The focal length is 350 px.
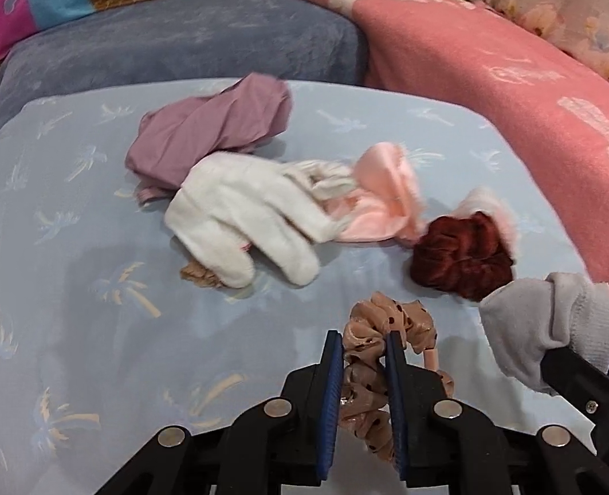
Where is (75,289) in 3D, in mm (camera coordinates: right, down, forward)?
(-160, 27, 204)

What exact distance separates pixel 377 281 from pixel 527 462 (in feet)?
0.584

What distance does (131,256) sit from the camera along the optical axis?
0.737ft

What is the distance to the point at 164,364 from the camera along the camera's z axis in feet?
0.605

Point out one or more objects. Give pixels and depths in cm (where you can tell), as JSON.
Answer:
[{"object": "mauve cloth", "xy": [209, 134], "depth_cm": 21.5}, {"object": "sock", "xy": [547, 329], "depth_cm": 11.9}, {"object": "tan dotted scrunchie", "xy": [391, 321], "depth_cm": 12.7}, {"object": "dark red velvet scrunchie", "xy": [462, 257], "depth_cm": 21.3}, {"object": "white glove", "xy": [243, 215], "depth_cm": 21.1}, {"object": "light blue sheet", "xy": [43, 335]}]

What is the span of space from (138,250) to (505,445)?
237mm

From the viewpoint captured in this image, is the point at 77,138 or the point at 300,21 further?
the point at 300,21

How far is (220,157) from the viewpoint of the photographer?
0.217m

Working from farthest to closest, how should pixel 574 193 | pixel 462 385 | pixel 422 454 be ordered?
pixel 574 193 > pixel 462 385 > pixel 422 454

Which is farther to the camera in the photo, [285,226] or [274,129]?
[274,129]

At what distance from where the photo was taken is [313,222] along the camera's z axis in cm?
21.6

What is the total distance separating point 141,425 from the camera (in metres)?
0.161

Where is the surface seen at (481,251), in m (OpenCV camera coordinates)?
(0.116, 0.002, 0.212)

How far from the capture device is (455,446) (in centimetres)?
6.2

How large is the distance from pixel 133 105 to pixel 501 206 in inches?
14.83

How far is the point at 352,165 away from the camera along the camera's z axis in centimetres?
30.2

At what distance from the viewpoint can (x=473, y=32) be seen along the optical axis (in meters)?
0.557

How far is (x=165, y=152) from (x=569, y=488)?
0.827 feet
